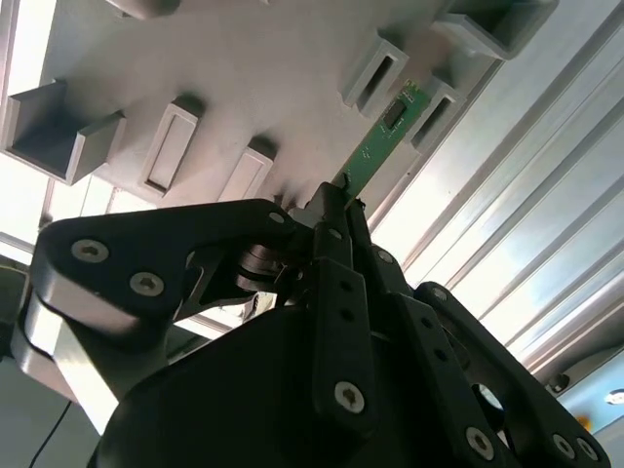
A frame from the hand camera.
Could you check if the spot at (437, 370) is closer to the camera than 5 inches?
[1] No
[2] Yes
=> 2
What's the depth of the spot at (487, 135) in this frame?
[1] 2 inches
[2] 9 inches
[3] 6 inches
[4] 4 inches
=> 2
depth of the spot at (127, 115)
[1] 4 inches
[2] 6 inches
[3] 9 inches
=> 3
What's the range from the camera to the spot at (78, 380)?
[1] 6 inches
[2] 8 inches
[3] 3 inches
[4] 4 inches
=> 3
camera-to-spot at (401, 42) minus camera-to-spot at (36, 311)?
[1] 1 inch
[2] 5 inches
[3] 3 inches
=> 2
Is the spot at (277, 254) more distant from the camera than 2.8 inches?
[1] Yes
[2] No
=> 1
